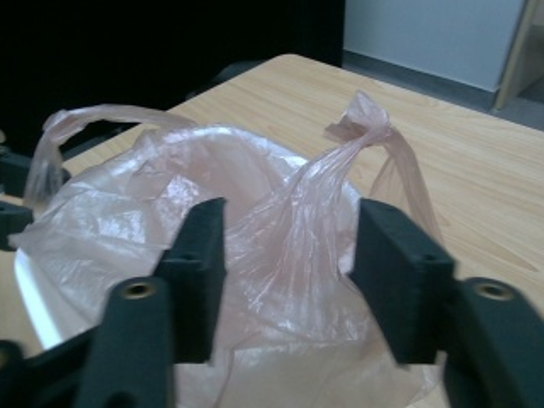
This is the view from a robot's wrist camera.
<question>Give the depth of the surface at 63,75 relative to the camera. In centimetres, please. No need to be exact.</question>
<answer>~103 cm</answer>
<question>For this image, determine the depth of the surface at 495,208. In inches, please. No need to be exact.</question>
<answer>~14 in</answer>
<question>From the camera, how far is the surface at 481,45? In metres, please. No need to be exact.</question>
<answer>~1.37 m</answer>
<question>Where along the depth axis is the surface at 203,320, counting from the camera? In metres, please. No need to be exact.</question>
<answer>~0.07 m</answer>
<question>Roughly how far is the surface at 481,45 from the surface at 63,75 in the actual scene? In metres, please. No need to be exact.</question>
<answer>~1.42 m</answer>
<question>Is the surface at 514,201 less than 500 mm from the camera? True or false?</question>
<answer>True</answer>
